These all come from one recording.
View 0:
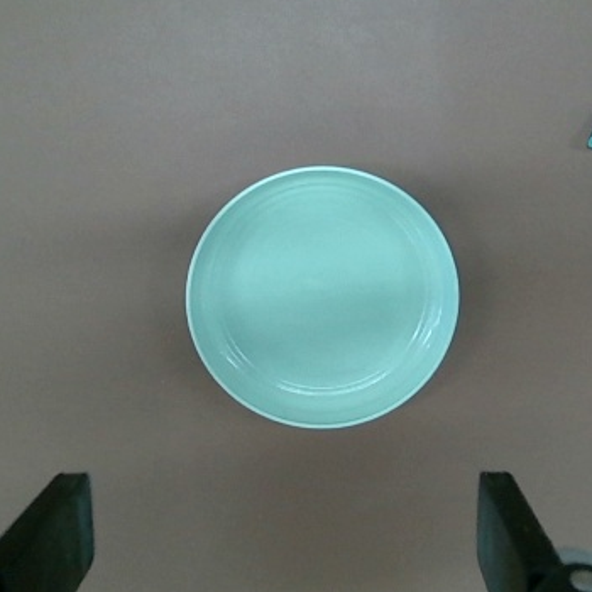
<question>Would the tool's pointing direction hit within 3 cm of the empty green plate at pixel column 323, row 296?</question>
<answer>yep</answer>
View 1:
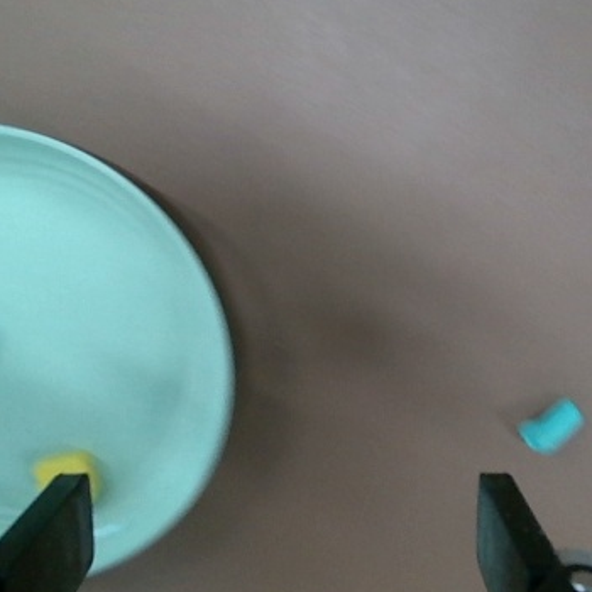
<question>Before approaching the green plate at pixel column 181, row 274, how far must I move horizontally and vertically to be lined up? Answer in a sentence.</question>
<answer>You'd go 4.9 cm left and 3.9 cm up.</answer>
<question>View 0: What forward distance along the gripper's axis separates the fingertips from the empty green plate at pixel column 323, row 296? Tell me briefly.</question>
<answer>32.9 cm from the fingertips.</answer>
